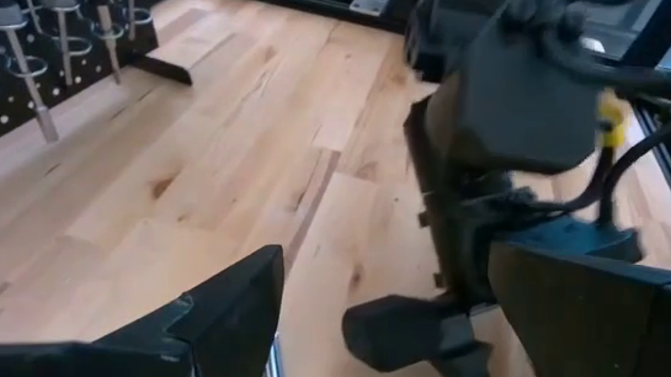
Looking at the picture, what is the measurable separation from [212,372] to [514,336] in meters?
0.281

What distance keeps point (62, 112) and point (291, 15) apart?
36.6 cm

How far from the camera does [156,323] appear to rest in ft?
0.210

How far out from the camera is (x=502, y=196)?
0.215m

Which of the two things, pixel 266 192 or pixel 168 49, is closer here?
pixel 266 192

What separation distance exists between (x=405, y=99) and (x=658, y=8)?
382mm

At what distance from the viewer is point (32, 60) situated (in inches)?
12.77

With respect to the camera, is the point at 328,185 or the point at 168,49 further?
the point at 168,49

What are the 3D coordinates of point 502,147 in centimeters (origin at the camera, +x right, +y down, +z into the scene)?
(6.6, -1.6, 15.4)

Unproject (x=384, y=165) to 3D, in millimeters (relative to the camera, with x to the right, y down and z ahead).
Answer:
(51, -23, 408)

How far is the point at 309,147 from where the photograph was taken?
415 mm

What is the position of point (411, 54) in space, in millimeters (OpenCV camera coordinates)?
(46, -80, 238)

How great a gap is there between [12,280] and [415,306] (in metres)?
0.272

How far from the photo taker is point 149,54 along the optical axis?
50.5 centimetres

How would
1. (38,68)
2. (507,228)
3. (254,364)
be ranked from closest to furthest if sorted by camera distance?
(254,364) → (507,228) → (38,68)

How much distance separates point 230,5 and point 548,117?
0.606m

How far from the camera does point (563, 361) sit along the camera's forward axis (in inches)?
2.87

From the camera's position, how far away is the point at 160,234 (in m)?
0.318

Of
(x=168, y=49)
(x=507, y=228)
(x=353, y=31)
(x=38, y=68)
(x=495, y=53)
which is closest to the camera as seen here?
(x=495, y=53)

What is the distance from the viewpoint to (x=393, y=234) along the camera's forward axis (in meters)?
0.345

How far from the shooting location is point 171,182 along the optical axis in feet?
1.176

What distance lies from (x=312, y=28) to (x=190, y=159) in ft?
1.097

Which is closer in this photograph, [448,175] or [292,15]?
[448,175]
